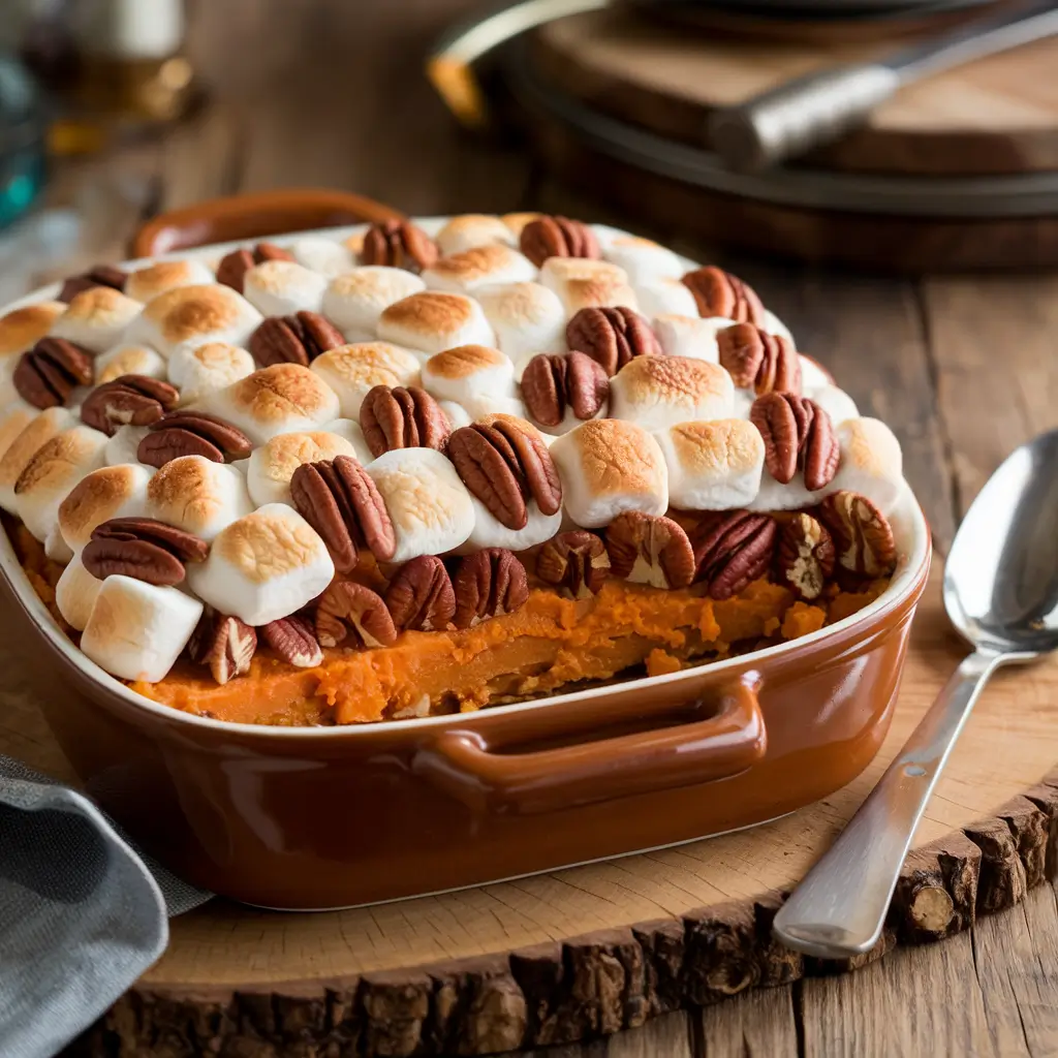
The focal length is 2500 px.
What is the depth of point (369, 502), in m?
0.582
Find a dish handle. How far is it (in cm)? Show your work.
Position in the image: (600, 758)
Endpoints: (419, 775), (765, 737)
Apparent span = sqrt((765 - 419)^2 + (775 - 737)^2) = 348 px
Real span ≈ 7.7 cm
Depth = focal length * real span / apparent span = 2500 * 7.7 / 348 = 55.3 cm
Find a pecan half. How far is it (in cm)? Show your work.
Position in the image: (142, 550)
Endpoints: (84, 549), (209, 553)
Apparent span = sqrt((209 - 84)^2 + (553 - 549)^2) = 125 px
Real span ≈ 2.9 cm
Depth = focal length * real span / apparent span = 2500 * 2.9 / 125 = 58.0 cm
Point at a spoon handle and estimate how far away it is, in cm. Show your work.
Position in the image: (880, 832)
Endpoints: (808, 953), (988, 652)
Apparent span = sqrt((988 - 808)^2 + (953 - 652)^2) = 351 px
Real span ≈ 8.2 cm
Depth = focal length * real span / apparent span = 2500 * 8.2 / 351 = 58.4 cm
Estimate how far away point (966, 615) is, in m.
0.681
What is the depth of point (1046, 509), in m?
0.708
